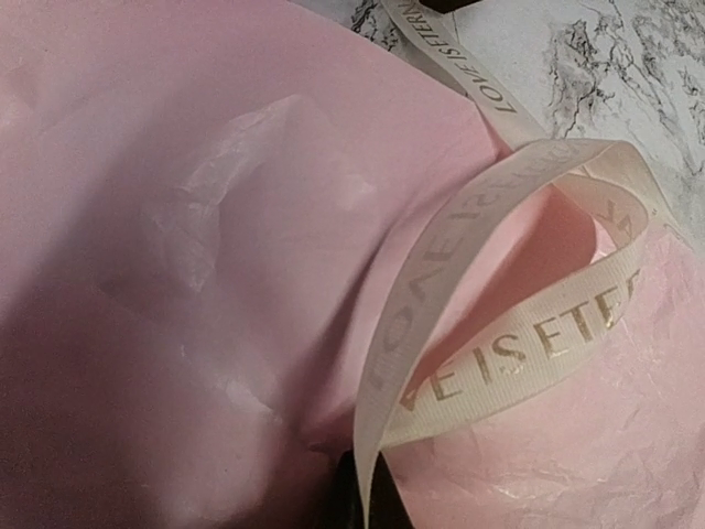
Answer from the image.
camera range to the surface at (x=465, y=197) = 9.0cm
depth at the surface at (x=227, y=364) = 8.5cm
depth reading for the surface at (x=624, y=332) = 10.8cm
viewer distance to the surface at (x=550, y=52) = 15.0cm
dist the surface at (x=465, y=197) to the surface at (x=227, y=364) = 7.2cm
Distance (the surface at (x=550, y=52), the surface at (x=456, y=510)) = 20.2cm
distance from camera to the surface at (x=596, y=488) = 9.1cm
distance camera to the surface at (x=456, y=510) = 8.6cm
